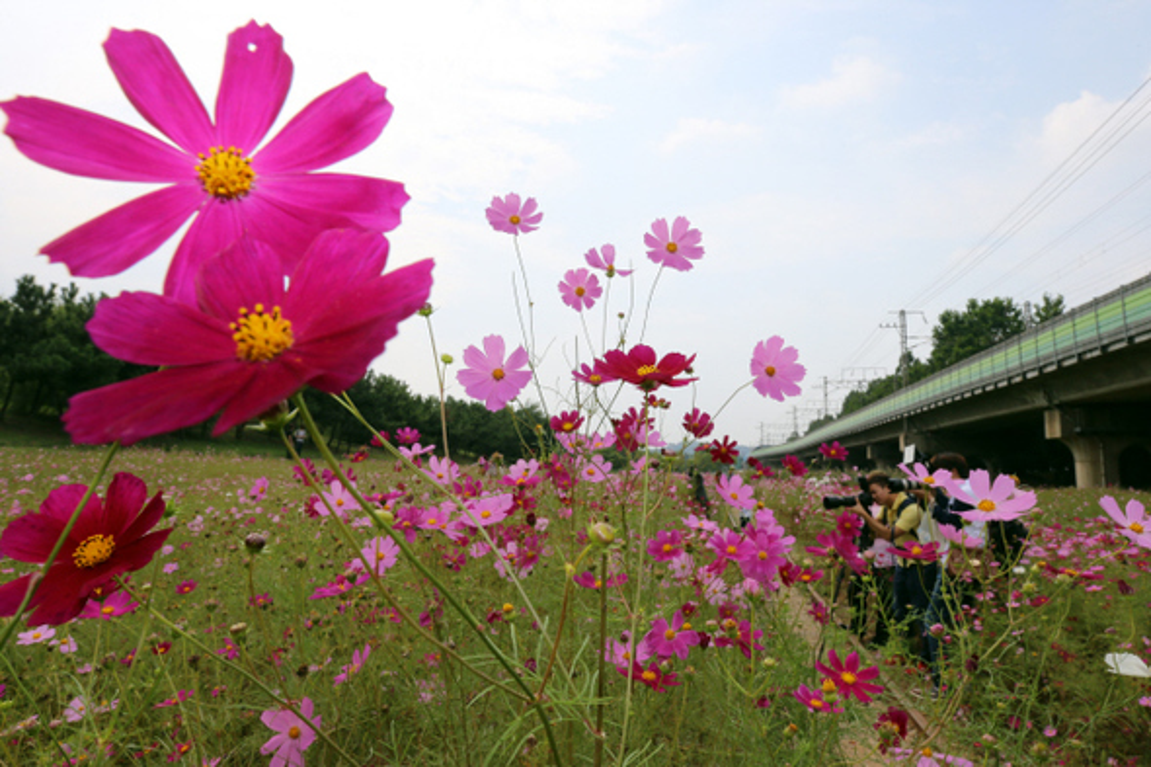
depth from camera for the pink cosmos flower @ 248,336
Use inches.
~5.8 inches
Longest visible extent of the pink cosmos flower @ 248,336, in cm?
~7.9 centimetres
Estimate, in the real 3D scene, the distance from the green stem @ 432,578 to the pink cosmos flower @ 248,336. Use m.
~0.063 metres
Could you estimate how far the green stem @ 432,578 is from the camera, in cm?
~14.9 centimetres
